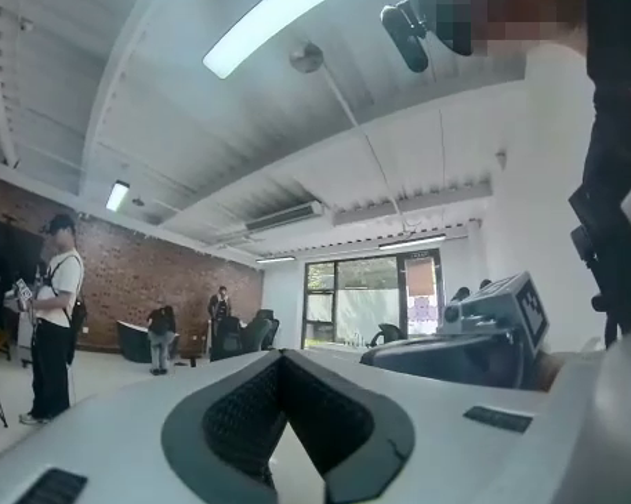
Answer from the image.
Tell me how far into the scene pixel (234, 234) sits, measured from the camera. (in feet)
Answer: about 14.0 feet
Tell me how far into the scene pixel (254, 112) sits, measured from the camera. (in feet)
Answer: about 5.5 feet
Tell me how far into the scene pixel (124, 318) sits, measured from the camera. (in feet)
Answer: about 9.5 feet
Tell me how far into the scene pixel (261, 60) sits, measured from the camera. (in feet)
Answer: about 3.9 feet
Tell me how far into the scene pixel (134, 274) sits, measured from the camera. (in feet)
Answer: about 10.4 feet
